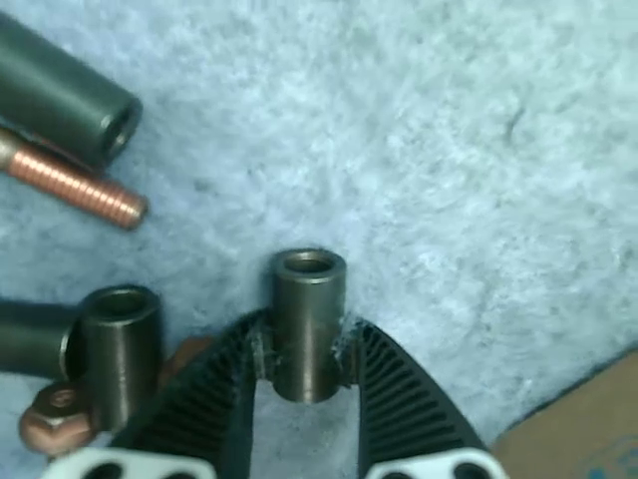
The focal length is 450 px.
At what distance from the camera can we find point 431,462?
75mm

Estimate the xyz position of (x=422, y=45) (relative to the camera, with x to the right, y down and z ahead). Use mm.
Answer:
(19, -41, 94)

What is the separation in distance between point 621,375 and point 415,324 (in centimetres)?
5.4

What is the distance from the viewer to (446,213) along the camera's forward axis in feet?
0.354

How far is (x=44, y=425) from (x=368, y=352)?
0.085 meters

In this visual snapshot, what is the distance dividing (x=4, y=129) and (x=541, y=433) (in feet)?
0.489

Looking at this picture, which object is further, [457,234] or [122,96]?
[457,234]

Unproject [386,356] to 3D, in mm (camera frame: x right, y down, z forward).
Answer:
(13, 27, 106)

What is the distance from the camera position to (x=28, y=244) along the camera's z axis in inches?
4.41

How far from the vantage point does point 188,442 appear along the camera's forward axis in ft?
0.264

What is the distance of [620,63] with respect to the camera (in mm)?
95

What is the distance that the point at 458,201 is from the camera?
0.351ft

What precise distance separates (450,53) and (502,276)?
0.183ft

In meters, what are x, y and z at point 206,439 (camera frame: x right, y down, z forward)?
(-0.022, 0.036, 0.082)

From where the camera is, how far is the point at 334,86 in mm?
97

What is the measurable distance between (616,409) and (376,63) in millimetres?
101

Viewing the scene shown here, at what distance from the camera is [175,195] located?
0.107 meters

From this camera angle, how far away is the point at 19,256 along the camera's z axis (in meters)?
0.113

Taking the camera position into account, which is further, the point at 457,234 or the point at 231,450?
the point at 457,234

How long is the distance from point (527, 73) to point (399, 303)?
0.061 meters

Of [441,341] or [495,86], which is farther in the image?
[441,341]
